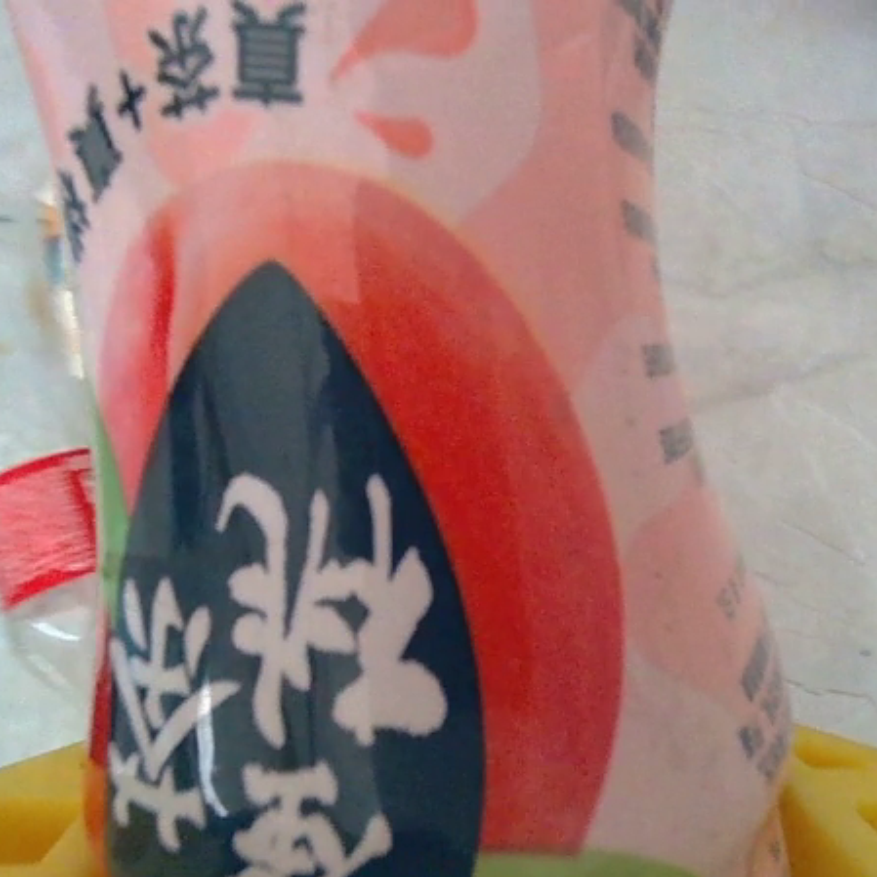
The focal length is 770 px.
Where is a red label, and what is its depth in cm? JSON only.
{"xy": [34, 518], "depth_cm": 26.3}
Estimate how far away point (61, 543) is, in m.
0.26
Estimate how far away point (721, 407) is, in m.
0.23
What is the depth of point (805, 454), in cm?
22.0
